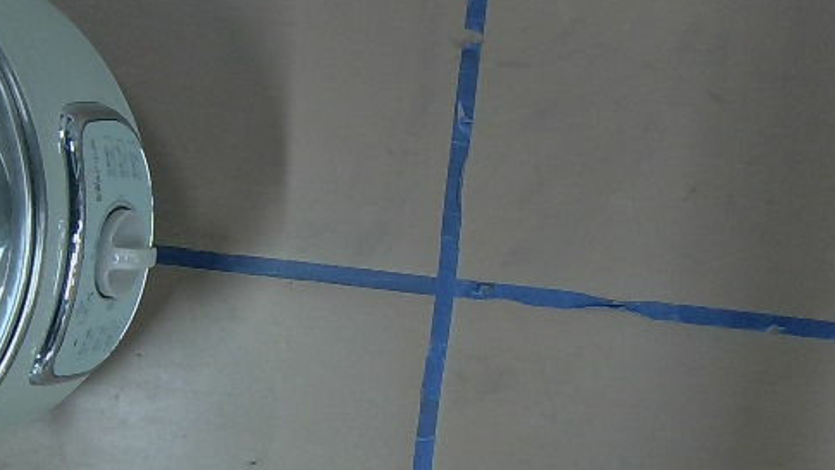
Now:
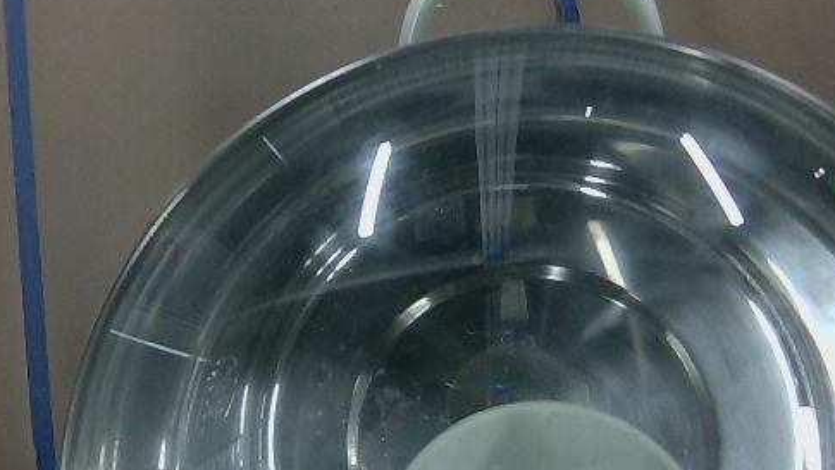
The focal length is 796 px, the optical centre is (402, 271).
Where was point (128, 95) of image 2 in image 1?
out of view
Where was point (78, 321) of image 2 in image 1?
out of view
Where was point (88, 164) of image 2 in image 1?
out of view
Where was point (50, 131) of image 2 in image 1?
out of view
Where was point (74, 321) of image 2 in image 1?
out of view
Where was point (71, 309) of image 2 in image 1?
out of view
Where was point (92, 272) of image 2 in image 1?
out of view
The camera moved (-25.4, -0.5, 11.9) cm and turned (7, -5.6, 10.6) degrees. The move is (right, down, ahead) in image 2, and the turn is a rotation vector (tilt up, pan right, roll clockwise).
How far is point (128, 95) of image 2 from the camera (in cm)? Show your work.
Same point in image 1: out of view, so can't triangulate
Estimated depth ≈ 35.0 cm
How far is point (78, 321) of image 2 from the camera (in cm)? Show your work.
Same point in image 1: out of view, so can't triangulate
Estimated depth ≈ 35.1 cm
